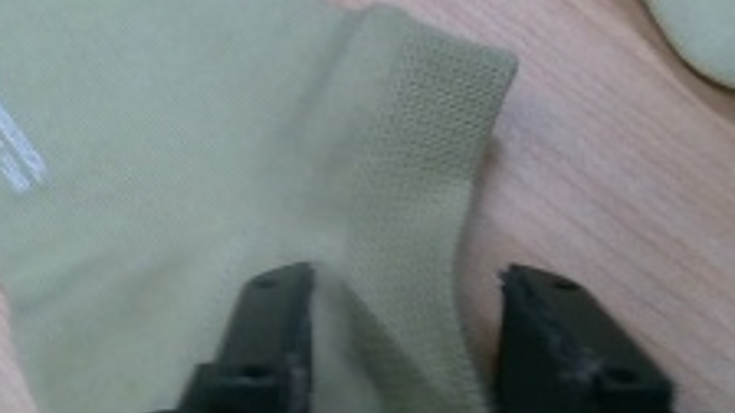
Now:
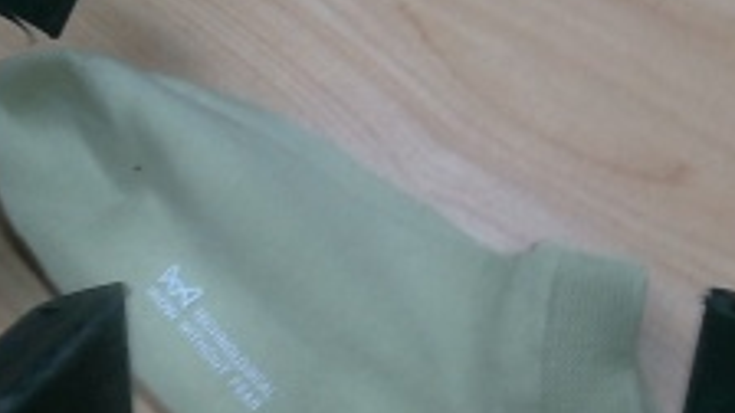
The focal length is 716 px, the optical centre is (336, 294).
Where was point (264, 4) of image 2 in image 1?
out of view
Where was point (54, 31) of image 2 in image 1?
moved
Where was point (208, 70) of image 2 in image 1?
out of view
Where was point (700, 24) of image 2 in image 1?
out of view
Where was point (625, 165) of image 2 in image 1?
out of view
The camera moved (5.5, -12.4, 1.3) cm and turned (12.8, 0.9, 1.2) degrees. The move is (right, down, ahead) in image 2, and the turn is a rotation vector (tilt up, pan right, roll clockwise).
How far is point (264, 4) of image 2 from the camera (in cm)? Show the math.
In image 1: out of view, so can't triangulate
Depth by eye ~ 22.7 cm
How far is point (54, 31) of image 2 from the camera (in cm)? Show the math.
In image 1: it moved, so can't triangulate
Depth by eye ~ 16.6 cm
